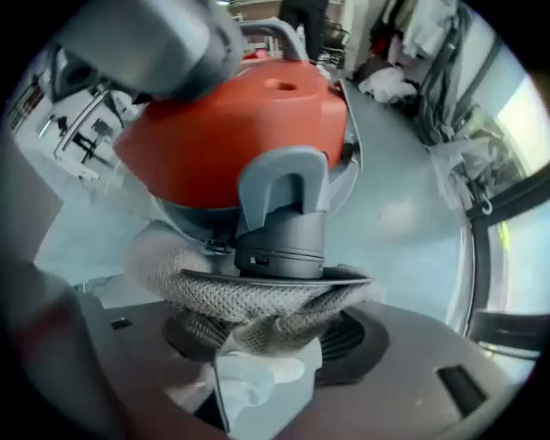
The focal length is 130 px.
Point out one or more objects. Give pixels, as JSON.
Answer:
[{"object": "grey mesh dust bag", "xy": [250, 301]}]

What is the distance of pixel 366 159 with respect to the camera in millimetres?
576

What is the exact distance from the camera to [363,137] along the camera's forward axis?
0.622m
